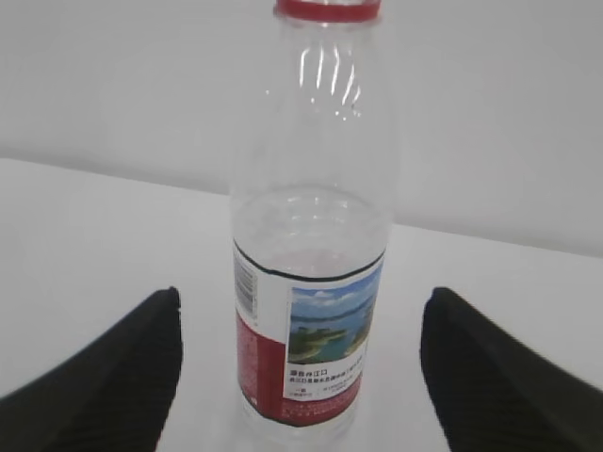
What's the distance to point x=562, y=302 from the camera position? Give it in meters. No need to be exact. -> ~0.34 m
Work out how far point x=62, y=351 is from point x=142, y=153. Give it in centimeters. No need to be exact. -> ~22 cm
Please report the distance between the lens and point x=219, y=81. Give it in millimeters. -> ~396 mm
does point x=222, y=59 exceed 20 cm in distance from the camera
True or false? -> true
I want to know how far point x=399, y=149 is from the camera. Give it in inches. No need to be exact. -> ~16 in
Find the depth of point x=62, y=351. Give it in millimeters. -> ~281 mm
